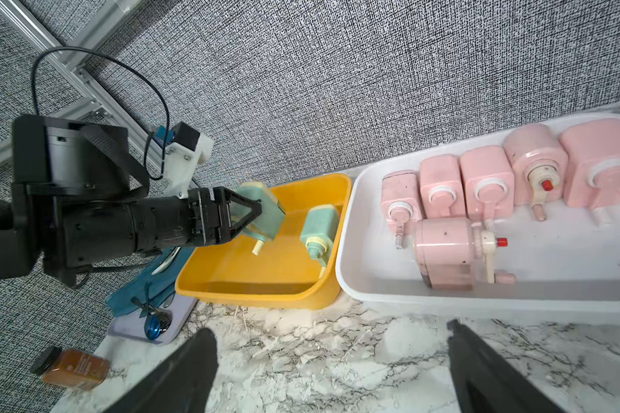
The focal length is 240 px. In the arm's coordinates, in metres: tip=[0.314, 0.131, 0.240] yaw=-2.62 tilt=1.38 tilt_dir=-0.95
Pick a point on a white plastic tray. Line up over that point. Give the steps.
White plastic tray: pixel (592, 274)
Spot straight below the gripper: below the picture
Gap right in the picture: about 0.205 m
Gap up in the picture: about 0.118 m
Picture right, in the arm's axes = (cos(yaw), sin(yaw)) = (cos(-2.62), sin(-2.62)) = (-0.867, -0.498)
Picture up, in the arm's axes = (-sin(yaw), cos(yaw)) = (0.498, -0.867)
Move = gap right * picture right + gap up * picture up = 0.205 * (-0.867, -0.498) + 0.118 * (0.498, -0.867) = (-0.119, -0.204) m
Target = tip + move = (0.314, 0.131) + (-0.119, -0.204) = (0.195, -0.073) m
Length of the move = sqrt((-0.119)^2 + (-0.204)^2) = 0.236 m
Lined up before the move (within 0.02 m)? 0.236 >= 0.02, so no
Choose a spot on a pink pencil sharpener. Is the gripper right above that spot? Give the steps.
Pink pencil sharpener: pixel (443, 197)
Spot straight below the gripper: below the picture
Gap right in the picture: about 0.095 m
Gap up in the picture: about 0.224 m
Picture right, in the arm's axes = (cos(yaw), sin(yaw)) = (cos(-2.62), sin(-2.62)) = (-0.867, -0.498)
Picture up, in the arm's axes = (-sin(yaw), cos(yaw)) = (0.498, -0.867)
Move = gap right * picture right + gap up * picture up = 0.095 * (-0.867, -0.498) + 0.224 * (0.498, -0.867) = (0.029, -0.242) m
Target = tip + move = (0.314, 0.131) + (0.029, -0.242) = (0.343, -0.111) m
Length of the move = sqrt(0.029^2 + (-0.242)^2) = 0.244 m
Lined up (within 0.02 m)? 0.244 >= 0.02, so no
